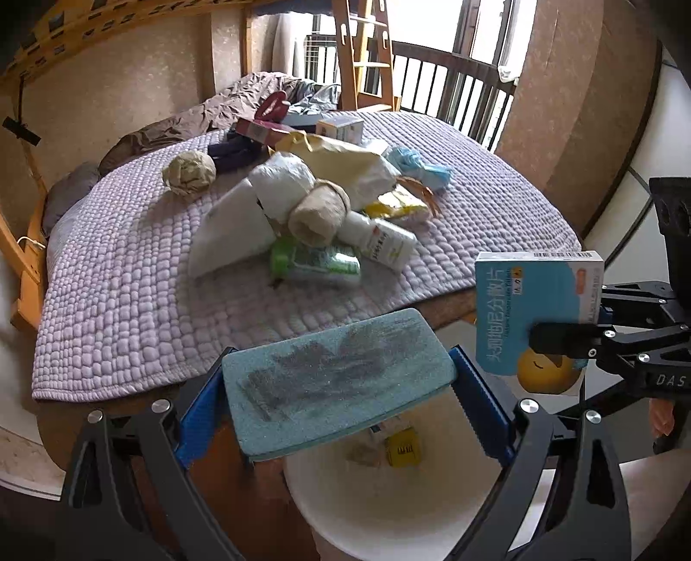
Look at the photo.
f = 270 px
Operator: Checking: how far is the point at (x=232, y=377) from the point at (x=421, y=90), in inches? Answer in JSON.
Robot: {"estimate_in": 91.2}
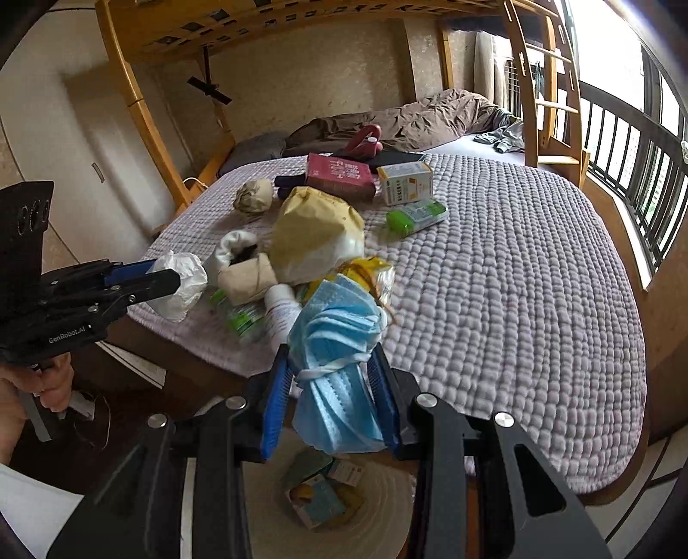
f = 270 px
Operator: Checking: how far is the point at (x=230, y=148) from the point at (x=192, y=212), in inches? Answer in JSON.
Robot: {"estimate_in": 68.3}
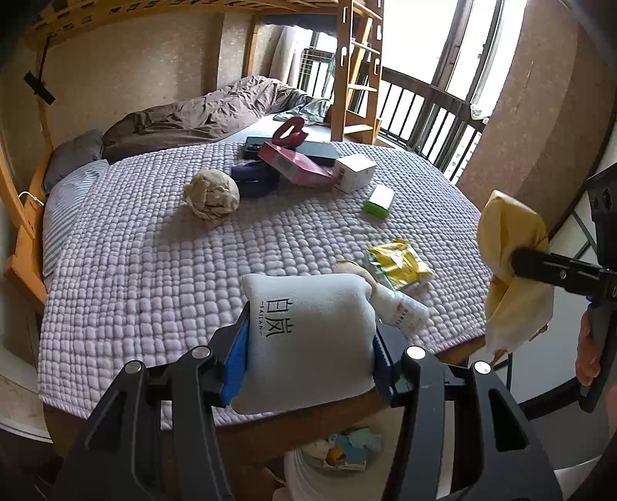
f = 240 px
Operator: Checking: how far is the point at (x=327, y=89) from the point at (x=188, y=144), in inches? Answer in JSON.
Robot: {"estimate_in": 67.6}
